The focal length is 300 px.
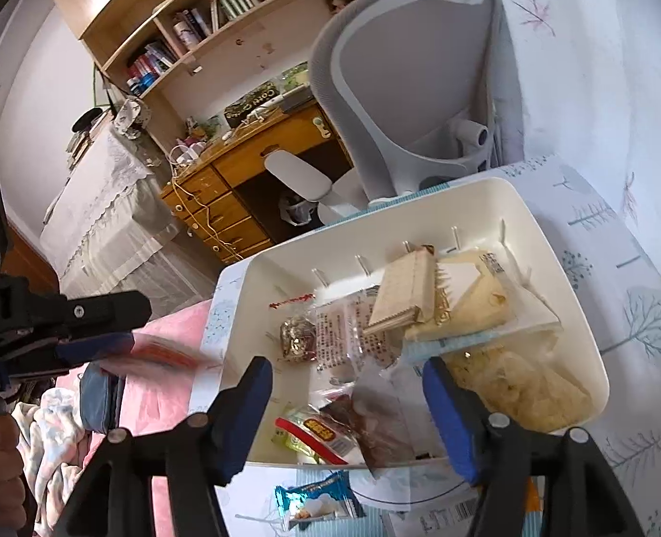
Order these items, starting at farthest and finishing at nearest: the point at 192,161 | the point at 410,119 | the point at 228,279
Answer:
the point at 192,161 > the point at 228,279 > the point at 410,119

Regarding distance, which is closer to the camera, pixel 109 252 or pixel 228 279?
pixel 228 279

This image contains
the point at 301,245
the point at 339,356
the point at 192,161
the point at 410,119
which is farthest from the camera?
the point at 192,161

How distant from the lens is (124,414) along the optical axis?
672 millimetres

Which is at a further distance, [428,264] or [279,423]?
[428,264]

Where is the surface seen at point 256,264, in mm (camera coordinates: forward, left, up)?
(368, 94, 6)

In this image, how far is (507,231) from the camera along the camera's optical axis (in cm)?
29.2

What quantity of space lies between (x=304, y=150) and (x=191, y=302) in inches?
42.91

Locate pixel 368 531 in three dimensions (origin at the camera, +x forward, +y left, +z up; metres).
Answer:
(0.186, -0.030, -0.236)

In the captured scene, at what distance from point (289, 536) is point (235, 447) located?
10.17 inches

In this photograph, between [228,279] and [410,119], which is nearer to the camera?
[410,119]

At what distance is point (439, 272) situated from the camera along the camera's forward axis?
0.925ft

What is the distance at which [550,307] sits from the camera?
206 millimetres

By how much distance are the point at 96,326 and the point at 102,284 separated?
6.460 ft

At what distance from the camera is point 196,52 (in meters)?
1.106

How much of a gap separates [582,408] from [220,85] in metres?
1.785

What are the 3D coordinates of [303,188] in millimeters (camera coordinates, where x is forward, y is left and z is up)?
(579, 56, 162)

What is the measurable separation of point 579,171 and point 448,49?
0.308m

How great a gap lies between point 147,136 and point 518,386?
171.4cm

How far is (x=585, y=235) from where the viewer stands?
25.7 cm

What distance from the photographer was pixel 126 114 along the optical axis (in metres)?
1.021

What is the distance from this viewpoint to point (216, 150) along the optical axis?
43.11 inches

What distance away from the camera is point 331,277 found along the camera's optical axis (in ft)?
1.276
